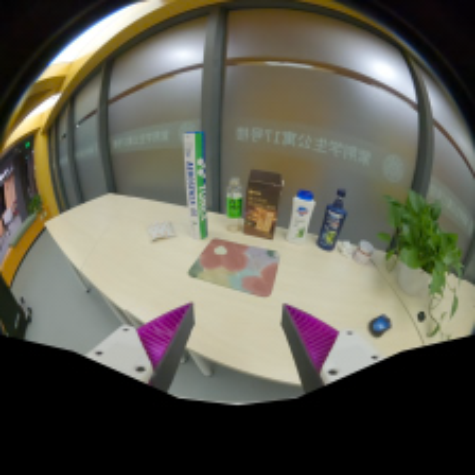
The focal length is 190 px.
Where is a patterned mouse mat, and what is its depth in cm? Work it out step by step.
Pixel: (236, 266)
Opposite edges: (199, 256), (273, 275)
Apparent size = √((273 − 199)² + (275 − 256)²) = 76 px
Real size ≈ 24.8 cm
Depth = focal length × real size ÷ apparent size = 190 × 24.8 ÷ 76 = 62.0 cm
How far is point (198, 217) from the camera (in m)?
0.639
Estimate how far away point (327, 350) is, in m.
0.083
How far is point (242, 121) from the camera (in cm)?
69.7
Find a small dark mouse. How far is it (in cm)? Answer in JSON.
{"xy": [380, 325], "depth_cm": 33.9}
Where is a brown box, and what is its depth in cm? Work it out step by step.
Pixel: (264, 204)
Opposite edges: (246, 201), (275, 206)
Apparent size = √((275 − 246)² + (206 − 201)²) = 29 px
Real size ≈ 10.5 cm
Depth = focal length × real size ÷ apparent size = 190 × 10.5 ÷ 29 = 68.8 cm
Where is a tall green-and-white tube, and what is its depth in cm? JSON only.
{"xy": [200, 179], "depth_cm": 57.0}
